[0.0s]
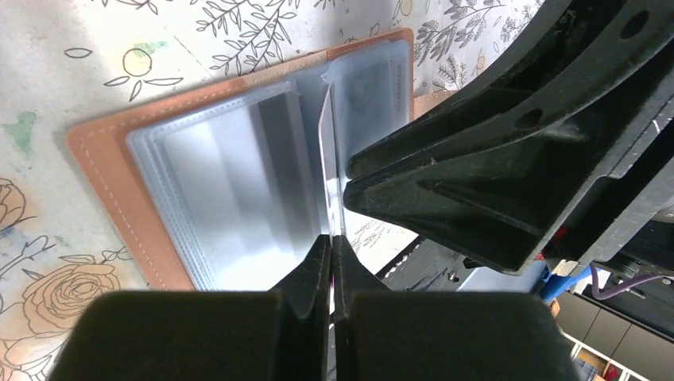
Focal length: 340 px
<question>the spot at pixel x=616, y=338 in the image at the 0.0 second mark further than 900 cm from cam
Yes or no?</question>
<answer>no</answer>
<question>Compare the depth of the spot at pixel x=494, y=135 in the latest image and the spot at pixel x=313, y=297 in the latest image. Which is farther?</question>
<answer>the spot at pixel x=494, y=135 in the latest image</answer>
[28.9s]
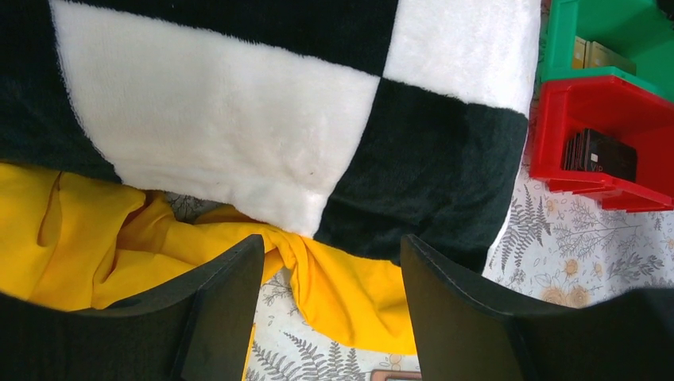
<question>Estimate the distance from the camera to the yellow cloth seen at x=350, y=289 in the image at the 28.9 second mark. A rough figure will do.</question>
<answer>30 cm</answer>
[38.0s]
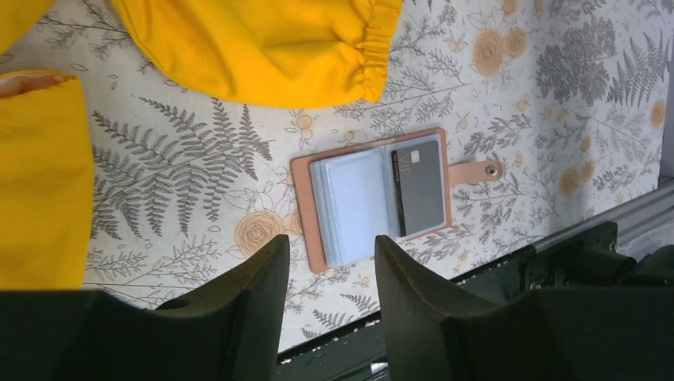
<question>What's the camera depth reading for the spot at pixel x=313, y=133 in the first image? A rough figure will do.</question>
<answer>15 cm</answer>
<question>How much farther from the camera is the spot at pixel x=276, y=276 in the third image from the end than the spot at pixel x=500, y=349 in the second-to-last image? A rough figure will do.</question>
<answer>10 cm</answer>
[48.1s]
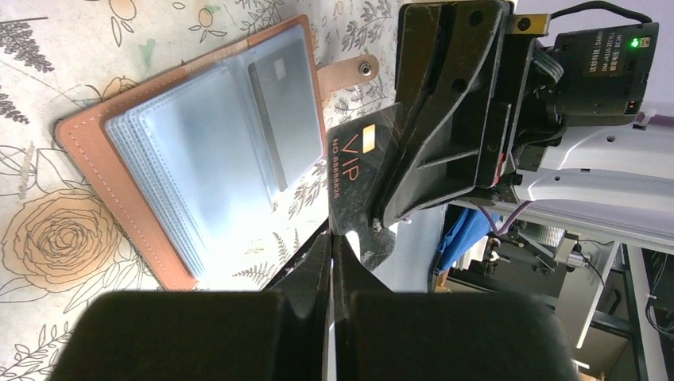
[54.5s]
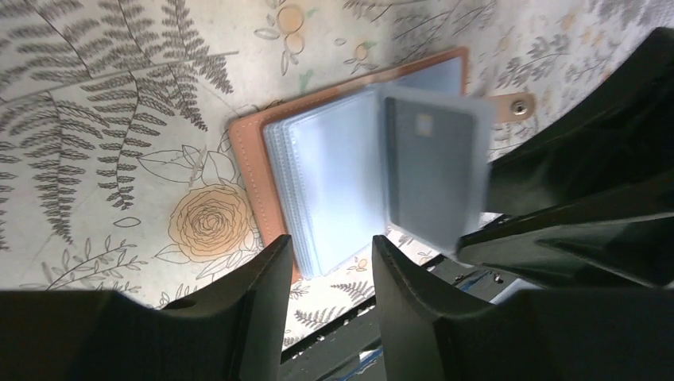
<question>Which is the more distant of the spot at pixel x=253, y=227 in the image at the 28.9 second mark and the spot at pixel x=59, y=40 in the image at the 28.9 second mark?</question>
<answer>the spot at pixel x=253, y=227 in the image at the 28.9 second mark</answer>
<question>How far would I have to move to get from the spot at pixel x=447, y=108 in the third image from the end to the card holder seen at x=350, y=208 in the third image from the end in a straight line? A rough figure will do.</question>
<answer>14 cm</answer>
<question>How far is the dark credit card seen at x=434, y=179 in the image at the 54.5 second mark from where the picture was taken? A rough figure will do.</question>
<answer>18 cm</answer>
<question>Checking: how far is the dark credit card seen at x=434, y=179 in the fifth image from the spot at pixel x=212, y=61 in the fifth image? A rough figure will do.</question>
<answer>12 cm</answer>
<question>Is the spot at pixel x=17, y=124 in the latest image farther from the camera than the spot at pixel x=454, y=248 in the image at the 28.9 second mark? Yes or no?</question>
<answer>no</answer>
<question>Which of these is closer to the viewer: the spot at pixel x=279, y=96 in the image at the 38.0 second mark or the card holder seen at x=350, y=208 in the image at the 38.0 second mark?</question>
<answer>the spot at pixel x=279, y=96 in the image at the 38.0 second mark</answer>
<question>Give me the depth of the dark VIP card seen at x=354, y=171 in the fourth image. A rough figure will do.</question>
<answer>14 cm</answer>
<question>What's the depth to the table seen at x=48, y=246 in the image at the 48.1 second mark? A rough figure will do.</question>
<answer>13 cm</answer>
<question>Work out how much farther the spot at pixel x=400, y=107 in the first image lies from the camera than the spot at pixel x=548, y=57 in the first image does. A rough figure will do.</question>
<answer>5 cm</answer>
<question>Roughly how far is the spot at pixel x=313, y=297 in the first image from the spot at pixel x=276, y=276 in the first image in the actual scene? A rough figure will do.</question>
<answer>9 cm</answer>
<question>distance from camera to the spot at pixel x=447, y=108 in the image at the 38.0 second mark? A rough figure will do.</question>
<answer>34 cm</answer>
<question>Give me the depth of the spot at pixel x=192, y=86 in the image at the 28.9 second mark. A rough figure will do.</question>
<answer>16 cm</answer>
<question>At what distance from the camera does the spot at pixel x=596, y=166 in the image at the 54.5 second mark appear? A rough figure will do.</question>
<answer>17 cm</answer>
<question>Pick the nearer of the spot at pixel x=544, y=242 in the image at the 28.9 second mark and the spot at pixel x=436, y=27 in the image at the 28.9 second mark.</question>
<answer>the spot at pixel x=436, y=27 in the image at the 28.9 second mark</answer>
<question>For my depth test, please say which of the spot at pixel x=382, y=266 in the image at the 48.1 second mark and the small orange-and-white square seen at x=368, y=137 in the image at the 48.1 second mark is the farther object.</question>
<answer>the spot at pixel x=382, y=266 in the image at the 48.1 second mark</answer>
